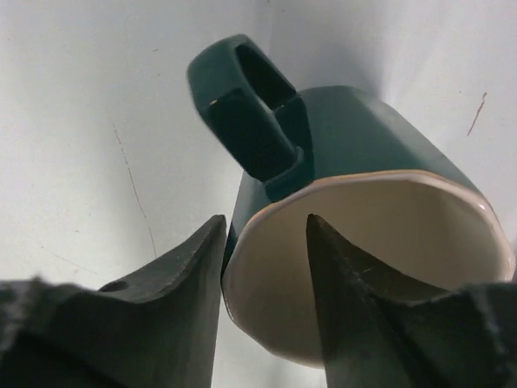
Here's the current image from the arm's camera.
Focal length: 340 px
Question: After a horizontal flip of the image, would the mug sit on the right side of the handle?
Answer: No

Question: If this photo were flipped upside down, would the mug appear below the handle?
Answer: No

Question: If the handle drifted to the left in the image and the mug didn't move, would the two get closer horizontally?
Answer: No

